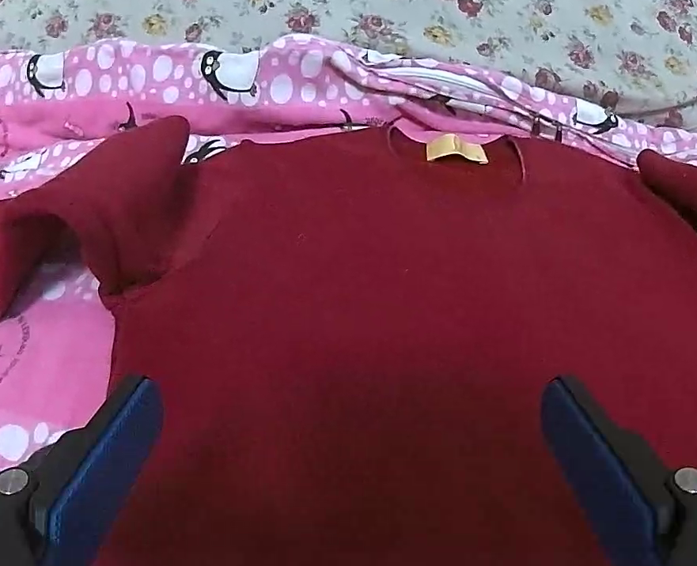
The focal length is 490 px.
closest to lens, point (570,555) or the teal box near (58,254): Not in view.
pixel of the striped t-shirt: Not in this picture.
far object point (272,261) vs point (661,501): Point (272,261).
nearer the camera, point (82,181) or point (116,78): Point (82,181).
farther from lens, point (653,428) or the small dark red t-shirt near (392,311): The small dark red t-shirt near (392,311).
